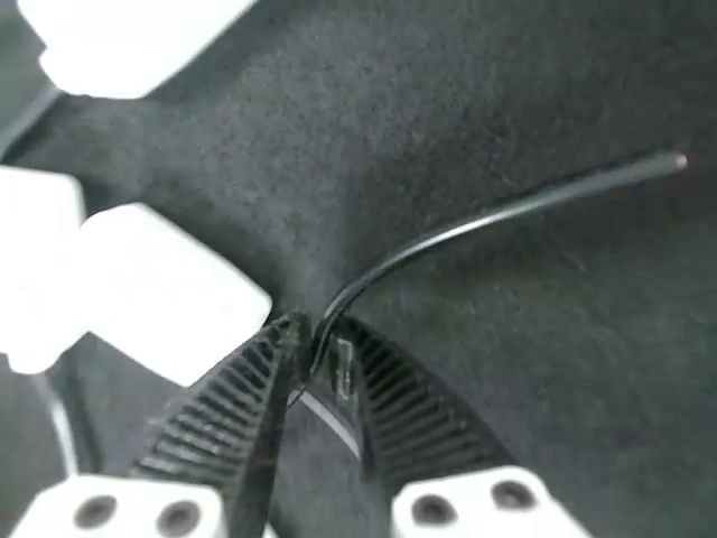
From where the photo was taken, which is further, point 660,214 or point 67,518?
point 660,214

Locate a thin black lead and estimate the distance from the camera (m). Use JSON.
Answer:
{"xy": [504, 212], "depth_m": 0.123}

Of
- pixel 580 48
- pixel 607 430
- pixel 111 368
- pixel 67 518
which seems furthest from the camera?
pixel 111 368

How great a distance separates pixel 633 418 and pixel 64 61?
0.542ft

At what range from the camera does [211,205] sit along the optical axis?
137 mm

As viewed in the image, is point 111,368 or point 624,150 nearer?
point 624,150

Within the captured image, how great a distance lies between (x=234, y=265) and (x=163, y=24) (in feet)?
0.200

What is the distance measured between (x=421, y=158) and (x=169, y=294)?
0.073m

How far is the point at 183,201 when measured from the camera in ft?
0.453

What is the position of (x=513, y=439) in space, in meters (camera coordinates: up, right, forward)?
(-0.049, 0.045, 0.141)

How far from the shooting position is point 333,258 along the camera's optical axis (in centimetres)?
13.5

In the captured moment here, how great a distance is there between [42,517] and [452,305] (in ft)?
0.316

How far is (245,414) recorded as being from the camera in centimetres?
9.6

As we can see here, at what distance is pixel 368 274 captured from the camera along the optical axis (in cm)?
13.3

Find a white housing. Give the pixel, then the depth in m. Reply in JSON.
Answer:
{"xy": [168, 291], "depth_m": 0.133}

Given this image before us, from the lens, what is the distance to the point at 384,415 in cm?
9.6

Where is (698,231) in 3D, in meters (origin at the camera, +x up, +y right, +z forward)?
(0.007, 0.080, 0.117)

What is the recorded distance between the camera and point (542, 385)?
0.442 feet

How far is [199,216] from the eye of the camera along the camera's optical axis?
0.454ft
